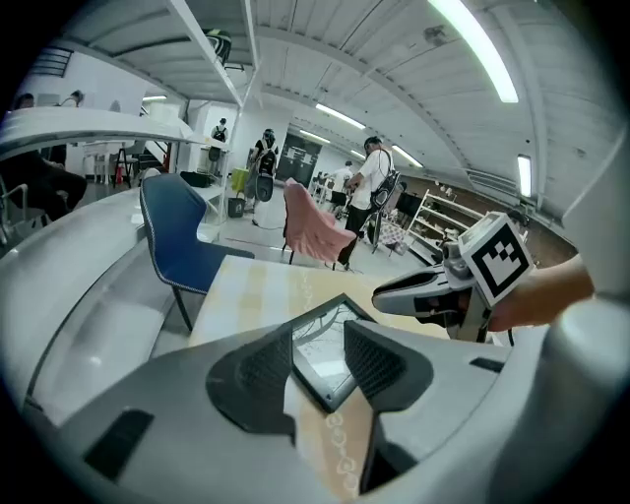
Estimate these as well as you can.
> What is the distance between the camera and the point at (x=246, y=157)?
The point at (x=246, y=157) sits about 3.98 m away.
> Roughly how far is the point at (x=375, y=253) from the point at (x=393, y=255) in the actual scene?
Roughly 0.69 m.
> Judging from the image, how far is the point at (x=288, y=259) from the point at (x=380, y=254)?
My estimate is 2.19 m.
